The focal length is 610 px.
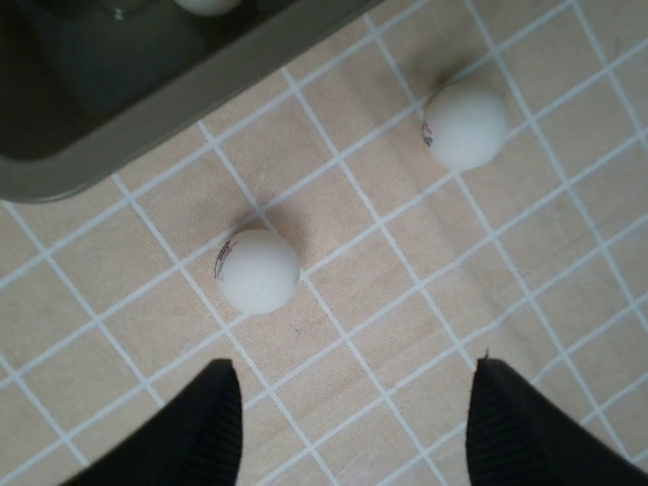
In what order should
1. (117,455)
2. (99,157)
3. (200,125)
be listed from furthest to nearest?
(200,125)
(99,157)
(117,455)

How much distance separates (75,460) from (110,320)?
73 millimetres

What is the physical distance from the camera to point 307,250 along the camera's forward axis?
12.22 inches

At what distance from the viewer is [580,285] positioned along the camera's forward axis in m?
0.33

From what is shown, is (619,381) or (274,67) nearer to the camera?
(274,67)

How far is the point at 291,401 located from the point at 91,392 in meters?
0.10

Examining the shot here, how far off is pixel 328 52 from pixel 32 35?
0.13 metres

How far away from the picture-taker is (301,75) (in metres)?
0.30

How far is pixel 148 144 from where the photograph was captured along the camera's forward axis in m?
0.21

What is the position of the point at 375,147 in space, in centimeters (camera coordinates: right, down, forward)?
(2.6, -4.8, 30.7)

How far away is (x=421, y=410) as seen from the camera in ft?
1.07

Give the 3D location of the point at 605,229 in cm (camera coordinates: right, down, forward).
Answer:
(15.2, -0.7, 32.6)

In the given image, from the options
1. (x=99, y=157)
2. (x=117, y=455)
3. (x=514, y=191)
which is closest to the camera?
(x=117, y=455)

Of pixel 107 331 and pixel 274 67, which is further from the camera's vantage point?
pixel 107 331

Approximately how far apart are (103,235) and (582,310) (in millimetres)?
253

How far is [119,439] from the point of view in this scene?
31.1 centimetres

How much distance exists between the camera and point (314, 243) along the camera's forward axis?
310 mm

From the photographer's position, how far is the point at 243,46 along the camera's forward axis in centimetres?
20.7

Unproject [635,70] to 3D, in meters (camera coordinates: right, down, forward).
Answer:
(0.163, -0.091, 0.317)

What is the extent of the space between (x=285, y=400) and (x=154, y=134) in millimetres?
166

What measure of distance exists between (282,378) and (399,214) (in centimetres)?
10.4

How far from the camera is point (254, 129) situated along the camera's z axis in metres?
0.30

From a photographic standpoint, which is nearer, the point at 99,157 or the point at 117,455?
the point at 117,455
